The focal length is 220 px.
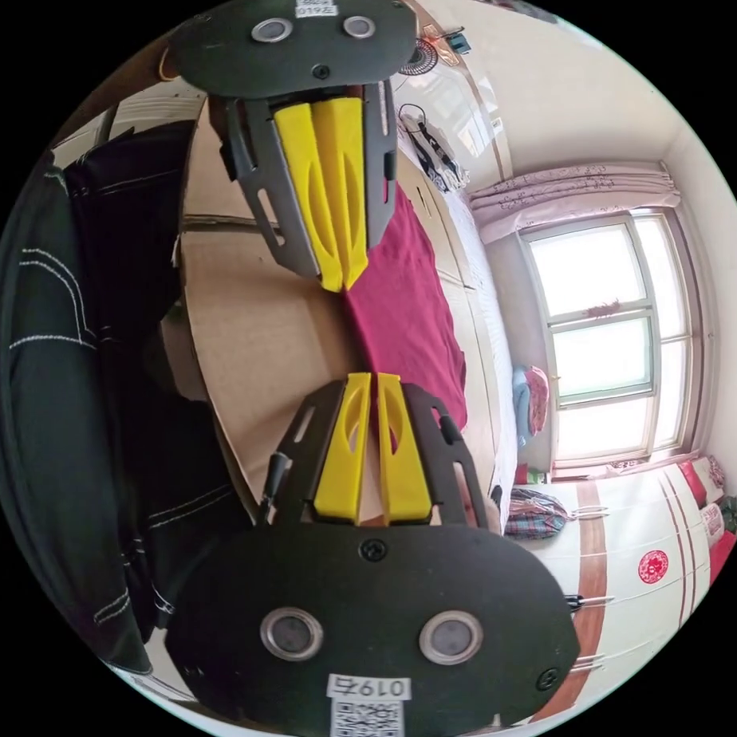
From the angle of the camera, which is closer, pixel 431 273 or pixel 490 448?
pixel 431 273

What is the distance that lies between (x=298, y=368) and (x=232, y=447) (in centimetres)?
9.5

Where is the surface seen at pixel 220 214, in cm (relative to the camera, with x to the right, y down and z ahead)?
(-13.9, -14.5, 15.4)

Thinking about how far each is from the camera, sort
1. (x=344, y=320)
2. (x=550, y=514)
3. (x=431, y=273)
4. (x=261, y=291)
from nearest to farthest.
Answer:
(x=261, y=291) → (x=344, y=320) → (x=431, y=273) → (x=550, y=514)

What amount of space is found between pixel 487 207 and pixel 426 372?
3.454 metres

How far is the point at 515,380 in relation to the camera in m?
2.458

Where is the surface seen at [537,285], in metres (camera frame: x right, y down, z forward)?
(2.547, -1.266, 2.674)

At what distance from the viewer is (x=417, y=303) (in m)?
0.399

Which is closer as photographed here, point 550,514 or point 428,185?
point 428,185

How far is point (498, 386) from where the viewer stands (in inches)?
60.35

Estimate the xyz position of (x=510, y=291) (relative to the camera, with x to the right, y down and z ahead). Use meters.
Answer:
(2.062, -1.139, 2.782)

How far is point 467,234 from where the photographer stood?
5.859 feet

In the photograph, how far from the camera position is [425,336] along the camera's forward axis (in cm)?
40.5

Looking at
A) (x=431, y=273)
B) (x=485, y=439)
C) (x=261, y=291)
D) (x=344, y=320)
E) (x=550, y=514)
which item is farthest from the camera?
(x=550, y=514)

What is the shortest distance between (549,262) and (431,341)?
3.883 meters

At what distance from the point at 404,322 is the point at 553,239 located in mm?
4113

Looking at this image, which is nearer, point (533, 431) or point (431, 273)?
point (431, 273)

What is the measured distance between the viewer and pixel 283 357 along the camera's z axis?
201 mm

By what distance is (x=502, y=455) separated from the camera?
1.338m

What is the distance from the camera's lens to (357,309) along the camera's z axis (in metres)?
0.273

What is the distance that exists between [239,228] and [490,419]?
1.185 meters

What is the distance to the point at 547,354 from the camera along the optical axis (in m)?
2.692

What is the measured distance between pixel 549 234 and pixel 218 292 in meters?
4.262
